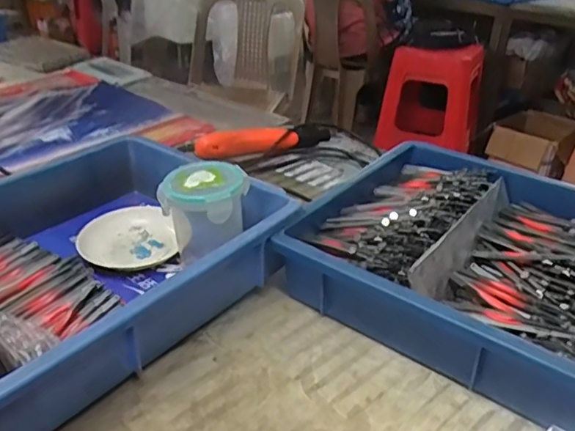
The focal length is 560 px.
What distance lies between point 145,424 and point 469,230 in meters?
0.34

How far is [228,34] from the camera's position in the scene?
2341 mm

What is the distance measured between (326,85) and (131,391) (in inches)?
79.57

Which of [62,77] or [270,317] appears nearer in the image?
[270,317]

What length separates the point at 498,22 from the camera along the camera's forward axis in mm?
2070

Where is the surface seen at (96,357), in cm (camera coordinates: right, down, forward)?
(-14.0, 10.4, 40.6)

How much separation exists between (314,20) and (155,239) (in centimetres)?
168.5

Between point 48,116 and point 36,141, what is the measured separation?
105mm

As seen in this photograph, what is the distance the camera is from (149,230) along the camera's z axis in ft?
2.06

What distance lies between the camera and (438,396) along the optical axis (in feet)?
1.48

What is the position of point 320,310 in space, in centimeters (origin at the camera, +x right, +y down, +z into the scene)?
(3.2, 9.0, 52.5)

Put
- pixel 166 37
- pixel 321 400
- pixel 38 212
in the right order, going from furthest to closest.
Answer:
1. pixel 166 37
2. pixel 38 212
3. pixel 321 400

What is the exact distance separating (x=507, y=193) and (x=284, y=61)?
1.77 m

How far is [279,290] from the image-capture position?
564mm

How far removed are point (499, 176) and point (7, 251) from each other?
1.761 feet

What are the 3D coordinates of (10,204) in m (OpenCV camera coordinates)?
(-0.295, -0.011, 0.591)

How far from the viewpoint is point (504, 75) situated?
7.257 feet

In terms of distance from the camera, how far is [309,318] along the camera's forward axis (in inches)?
20.99

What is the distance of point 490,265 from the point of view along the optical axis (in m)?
0.53

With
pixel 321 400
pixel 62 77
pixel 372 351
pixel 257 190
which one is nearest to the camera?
pixel 321 400

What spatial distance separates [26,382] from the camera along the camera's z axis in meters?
0.36

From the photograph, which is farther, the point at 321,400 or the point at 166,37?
the point at 166,37

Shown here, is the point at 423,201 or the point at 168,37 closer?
the point at 423,201
